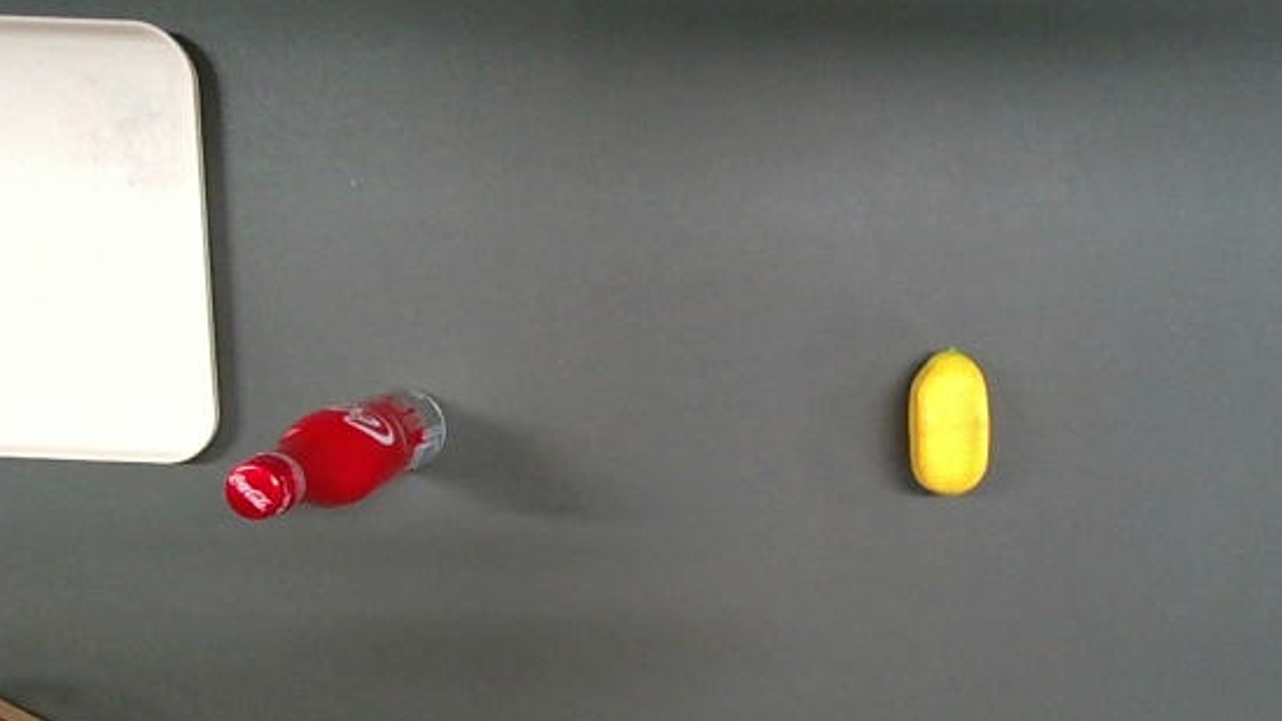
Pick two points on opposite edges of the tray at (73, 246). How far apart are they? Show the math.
Physical size ≈ 27.2 cm
Edges: (88, 19), (88, 460)
Size in the image = 460 - 19 = 441 px
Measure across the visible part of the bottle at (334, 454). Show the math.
Physical size ≈ 5.3 cm
Edges: (323, 408), (346, 504)
Size in the image = √((346 - 323)² + (504 - 408)²) = 99 px
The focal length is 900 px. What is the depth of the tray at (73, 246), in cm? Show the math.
Depth = focal length · physical size / size in the image = 900 · 27.2 / 441 = 55.5 cm
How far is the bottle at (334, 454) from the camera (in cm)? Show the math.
Depth = focal length · physical size / size in the image = 900 · 5.3 / 99 = 48.2 cm
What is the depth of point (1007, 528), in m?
0.58
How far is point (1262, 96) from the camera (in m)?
0.53
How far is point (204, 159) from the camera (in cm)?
54.9
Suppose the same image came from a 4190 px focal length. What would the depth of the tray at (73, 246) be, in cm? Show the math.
Depth = focal length · physical size / size in the image = 4190 · 27.2 / 441 = 258.4 cm
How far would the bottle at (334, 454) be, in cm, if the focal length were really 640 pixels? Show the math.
Depth = focal length · physical size / size in the image = 640 · 5.3 / 99 = 34.3 cm
